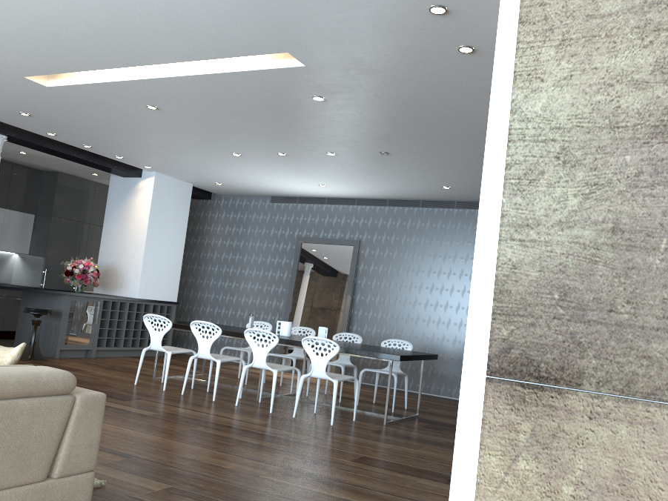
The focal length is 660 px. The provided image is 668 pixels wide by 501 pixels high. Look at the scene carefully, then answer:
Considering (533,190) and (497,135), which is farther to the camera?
(497,135)

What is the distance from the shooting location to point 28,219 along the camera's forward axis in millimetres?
11714

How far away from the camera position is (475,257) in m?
2.49

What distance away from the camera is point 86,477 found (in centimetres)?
316

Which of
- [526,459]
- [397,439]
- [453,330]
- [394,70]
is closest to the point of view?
[526,459]

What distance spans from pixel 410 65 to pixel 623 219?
3.69m

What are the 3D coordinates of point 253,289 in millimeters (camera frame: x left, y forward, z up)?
(1431, 11681, -689)

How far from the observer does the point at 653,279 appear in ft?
4.71

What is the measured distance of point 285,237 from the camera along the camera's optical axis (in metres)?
11.5

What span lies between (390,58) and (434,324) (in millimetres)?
5908

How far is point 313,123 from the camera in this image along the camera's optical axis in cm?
679

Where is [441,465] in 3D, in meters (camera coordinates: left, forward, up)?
(-0.85, 5.19, -1.69)

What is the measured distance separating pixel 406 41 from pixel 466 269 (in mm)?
5903

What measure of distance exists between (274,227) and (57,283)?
4029mm

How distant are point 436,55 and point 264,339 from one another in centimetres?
349

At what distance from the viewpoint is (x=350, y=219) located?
11.0m

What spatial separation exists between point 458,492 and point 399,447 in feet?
11.3

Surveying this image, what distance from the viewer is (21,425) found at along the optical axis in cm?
283

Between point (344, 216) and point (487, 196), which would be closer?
point (487, 196)

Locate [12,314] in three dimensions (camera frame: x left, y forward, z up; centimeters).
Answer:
(538, 1109, -107)

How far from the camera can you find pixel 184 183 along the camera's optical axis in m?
11.3

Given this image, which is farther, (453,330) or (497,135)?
(453,330)

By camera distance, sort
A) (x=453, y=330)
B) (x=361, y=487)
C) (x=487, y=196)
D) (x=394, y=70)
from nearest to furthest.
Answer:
1. (x=487, y=196)
2. (x=361, y=487)
3. (x=394, y=70)
4. (x=453, y=330)
